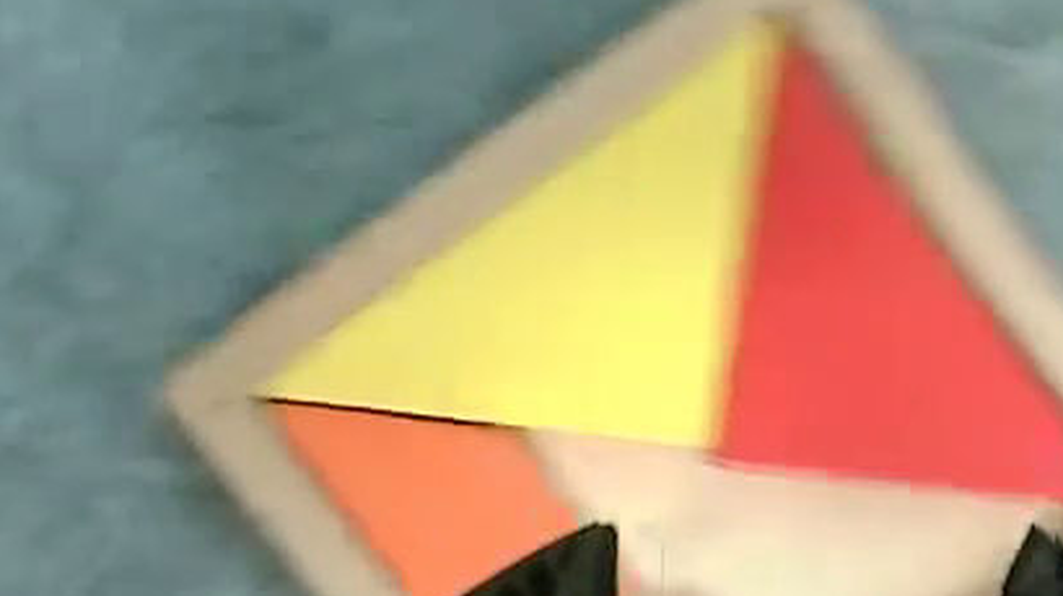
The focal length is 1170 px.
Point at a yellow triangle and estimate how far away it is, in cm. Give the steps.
Pixel: (584, 309)
Endpoints: (513, 202), (691, 445)
Span in the image = sqrt((691 - 513)**2 + (445 - 202)**2) = 301 px
True span ~ 4.7 cm
Depth = focal length * true span / span in the image = 1170 * 4.7 / 301 = 18.3 cm
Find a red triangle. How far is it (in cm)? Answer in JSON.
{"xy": [872, 369], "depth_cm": 18.5}
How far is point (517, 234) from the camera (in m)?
0.180
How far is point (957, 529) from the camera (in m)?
0.195
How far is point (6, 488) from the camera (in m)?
0.181
